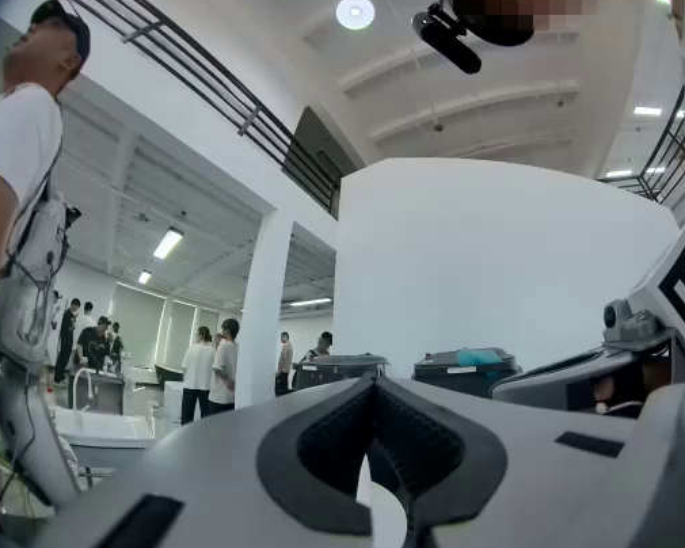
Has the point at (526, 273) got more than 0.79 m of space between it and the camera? yep
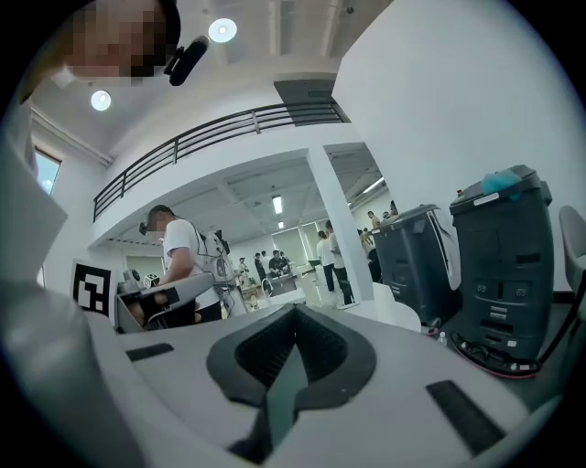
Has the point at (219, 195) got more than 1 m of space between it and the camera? yep
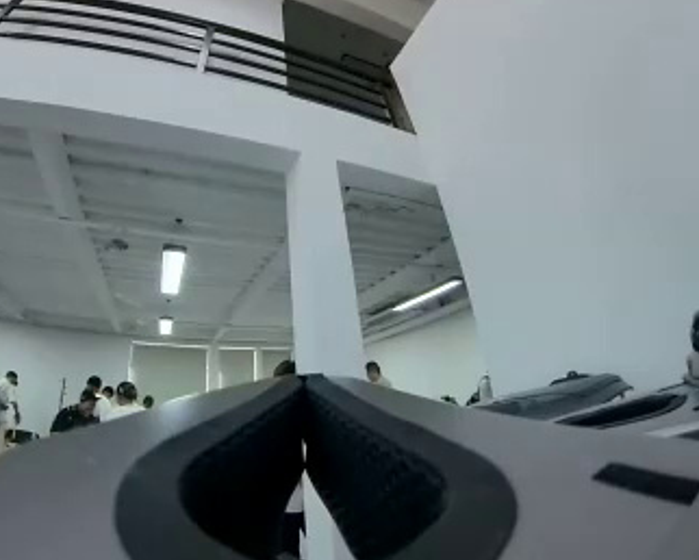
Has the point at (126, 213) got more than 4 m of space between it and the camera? nope
